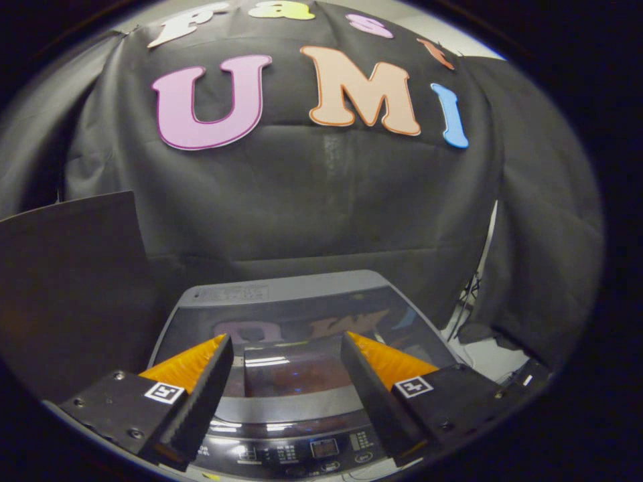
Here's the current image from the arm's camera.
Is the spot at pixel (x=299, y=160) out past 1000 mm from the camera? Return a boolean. false
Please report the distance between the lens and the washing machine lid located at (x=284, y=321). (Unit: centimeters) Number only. 28.2
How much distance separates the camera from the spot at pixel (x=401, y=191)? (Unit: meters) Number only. 0.540
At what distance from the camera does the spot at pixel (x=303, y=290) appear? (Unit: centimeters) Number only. 33.1
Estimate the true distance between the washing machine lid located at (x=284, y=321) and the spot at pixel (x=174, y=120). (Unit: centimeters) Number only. 53.9
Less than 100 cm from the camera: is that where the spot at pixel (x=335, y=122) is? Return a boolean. true
